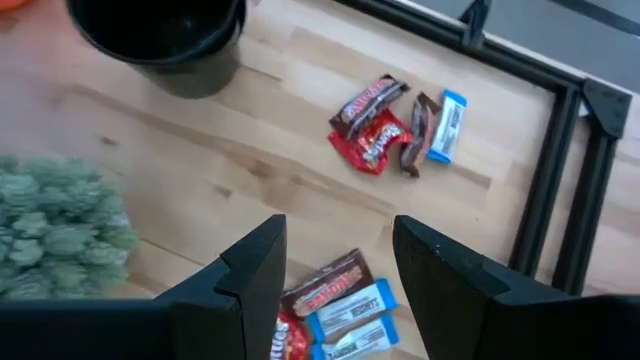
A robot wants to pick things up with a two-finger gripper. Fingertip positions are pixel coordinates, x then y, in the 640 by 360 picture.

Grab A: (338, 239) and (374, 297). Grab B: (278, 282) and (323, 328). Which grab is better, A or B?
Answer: B

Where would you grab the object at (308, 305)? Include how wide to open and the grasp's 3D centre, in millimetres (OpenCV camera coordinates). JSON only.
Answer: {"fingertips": [[295, 264], [329, 329]], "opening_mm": 74, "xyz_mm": [-6, 123, 335]}

